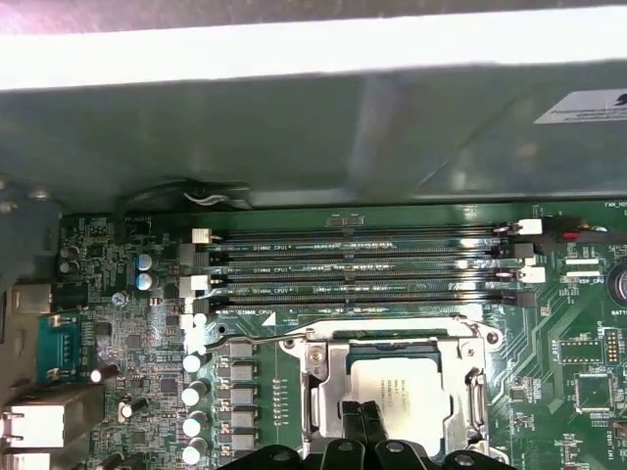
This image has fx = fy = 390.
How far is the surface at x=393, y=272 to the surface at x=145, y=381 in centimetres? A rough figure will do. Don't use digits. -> Thirteen centimetres
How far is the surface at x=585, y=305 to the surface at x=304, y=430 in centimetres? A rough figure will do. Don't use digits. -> Fourteen centimetres
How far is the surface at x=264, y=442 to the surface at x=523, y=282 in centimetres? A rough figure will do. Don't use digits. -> Fourteen centimetres
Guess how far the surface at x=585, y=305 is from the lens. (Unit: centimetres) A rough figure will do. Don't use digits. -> Eighteen centimetres
